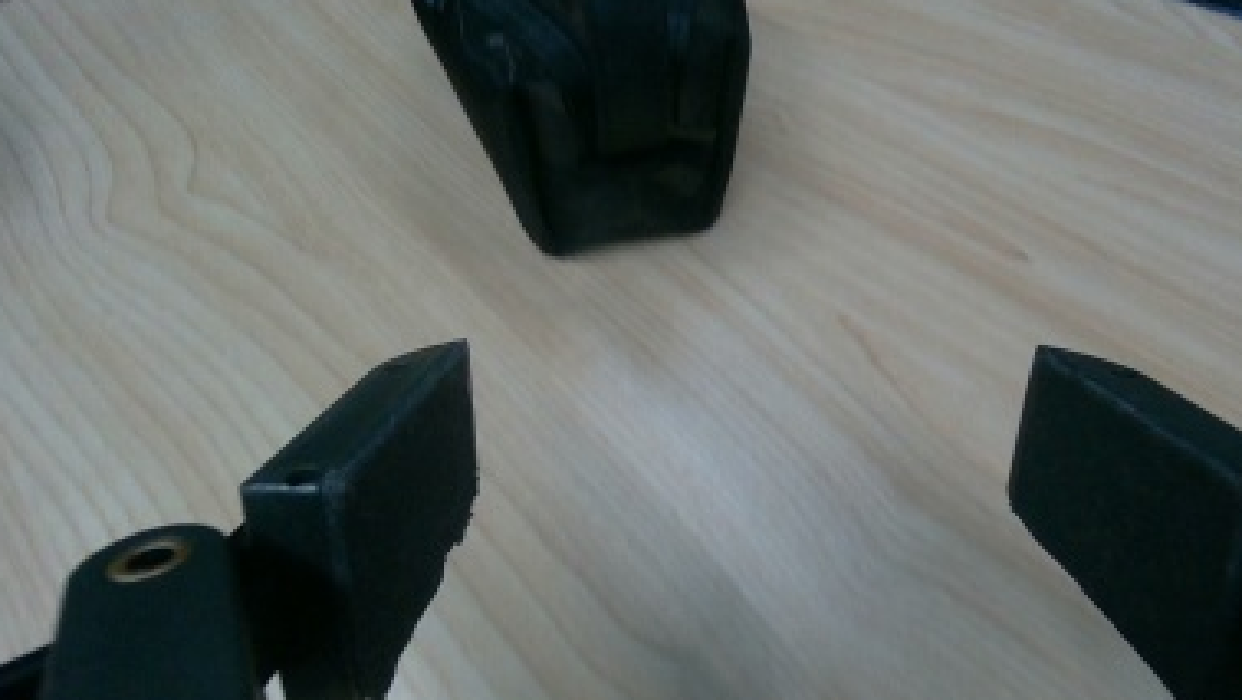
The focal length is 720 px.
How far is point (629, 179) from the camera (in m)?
0.194
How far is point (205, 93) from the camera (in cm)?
27.4
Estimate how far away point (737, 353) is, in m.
0.190
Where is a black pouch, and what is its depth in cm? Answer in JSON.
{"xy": [593, 50], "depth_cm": 16.5}
